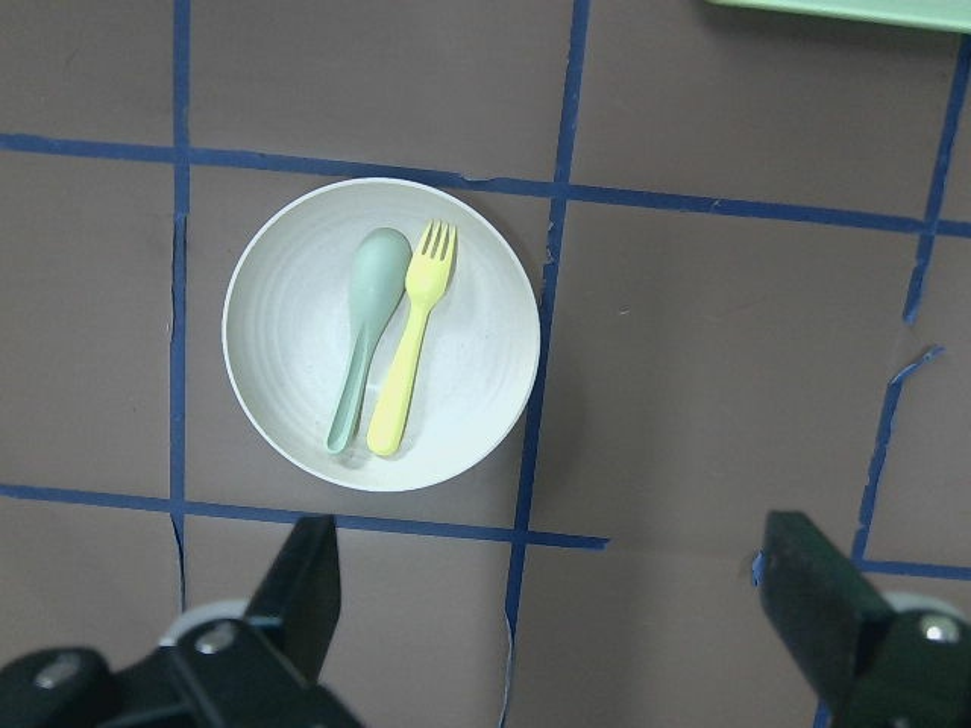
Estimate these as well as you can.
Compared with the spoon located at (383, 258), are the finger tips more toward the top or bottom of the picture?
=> Bottom
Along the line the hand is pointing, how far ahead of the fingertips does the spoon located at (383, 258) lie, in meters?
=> 0.293 meters
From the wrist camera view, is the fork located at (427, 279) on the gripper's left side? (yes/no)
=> Yes
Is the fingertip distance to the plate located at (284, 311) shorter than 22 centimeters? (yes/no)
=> No
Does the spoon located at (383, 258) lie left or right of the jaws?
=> Left
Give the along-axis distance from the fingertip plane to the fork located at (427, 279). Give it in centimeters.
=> 29.1 centimeters
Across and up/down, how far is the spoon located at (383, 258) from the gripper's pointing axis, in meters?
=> Left by 0.089 meters, up by 0.043 meters
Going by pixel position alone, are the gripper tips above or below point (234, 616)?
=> Above
